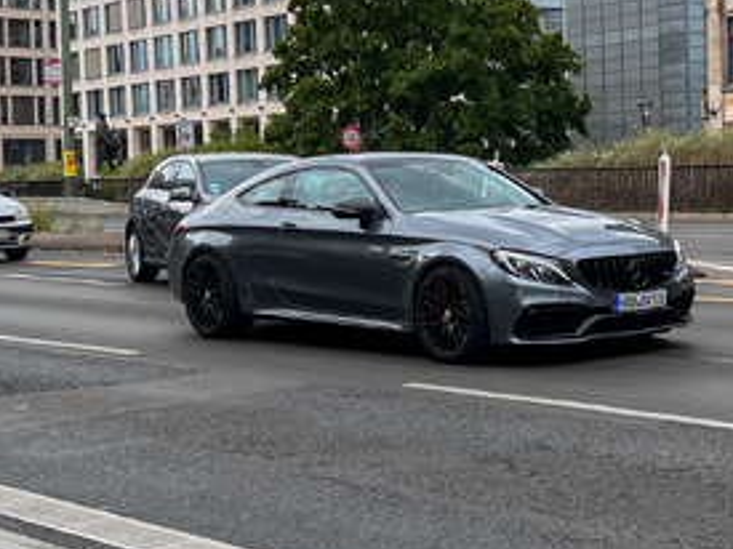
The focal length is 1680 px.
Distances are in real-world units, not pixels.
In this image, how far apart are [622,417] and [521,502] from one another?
7.08ft

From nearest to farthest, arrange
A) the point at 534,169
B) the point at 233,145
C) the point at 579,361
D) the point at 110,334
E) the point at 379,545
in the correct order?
the point at 379,545 → the point at 579,361 → the point at 110,334 → the point at 534,169 → the point at 233,145

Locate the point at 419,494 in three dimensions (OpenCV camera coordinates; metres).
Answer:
(0.22, 0.89, 6.85)

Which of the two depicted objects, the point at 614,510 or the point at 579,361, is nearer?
the point at 614,510

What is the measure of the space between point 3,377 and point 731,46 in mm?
48894

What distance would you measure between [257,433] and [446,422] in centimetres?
97

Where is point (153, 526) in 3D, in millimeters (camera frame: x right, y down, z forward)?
(-793, 940, 6386)

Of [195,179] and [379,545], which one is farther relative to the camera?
[195,179]

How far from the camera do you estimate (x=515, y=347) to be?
1186 centimetres

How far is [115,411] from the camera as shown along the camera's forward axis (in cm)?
949

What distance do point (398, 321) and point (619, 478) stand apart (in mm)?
4544

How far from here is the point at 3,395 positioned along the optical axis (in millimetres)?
10354

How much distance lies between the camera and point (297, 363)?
11.5 metres

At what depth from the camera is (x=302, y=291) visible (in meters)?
12.3

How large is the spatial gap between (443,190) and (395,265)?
81cm

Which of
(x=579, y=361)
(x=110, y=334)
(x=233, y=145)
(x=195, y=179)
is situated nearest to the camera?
(x=579, y=361)

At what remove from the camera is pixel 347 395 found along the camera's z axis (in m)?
9.81

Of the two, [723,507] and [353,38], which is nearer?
[723,507]

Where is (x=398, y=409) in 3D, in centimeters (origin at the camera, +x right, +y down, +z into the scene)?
(18, 73, 920)

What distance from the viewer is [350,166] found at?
40.2 ft

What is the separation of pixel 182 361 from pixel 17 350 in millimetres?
1739

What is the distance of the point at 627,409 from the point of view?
29.3ft

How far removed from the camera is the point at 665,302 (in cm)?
1100
